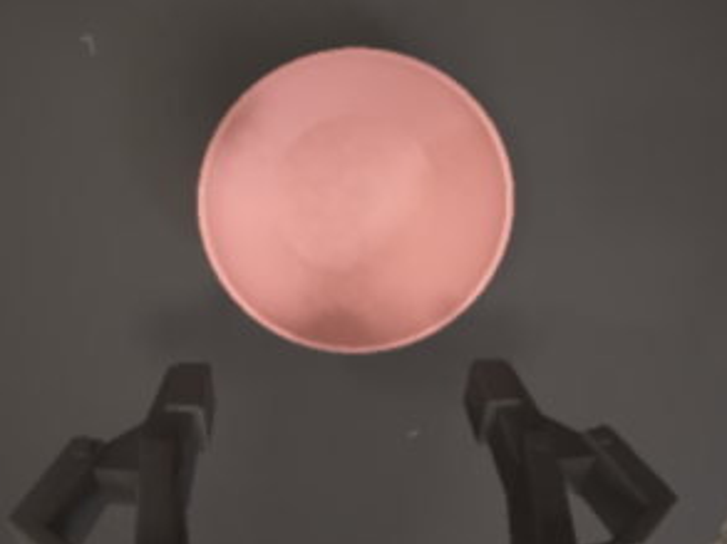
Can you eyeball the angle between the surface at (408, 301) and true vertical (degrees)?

48°

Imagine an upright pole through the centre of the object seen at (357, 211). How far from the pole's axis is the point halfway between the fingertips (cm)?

3.0 cm

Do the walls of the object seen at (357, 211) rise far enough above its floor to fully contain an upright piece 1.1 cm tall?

yep

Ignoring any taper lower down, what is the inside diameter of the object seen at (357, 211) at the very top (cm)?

8.9 cm

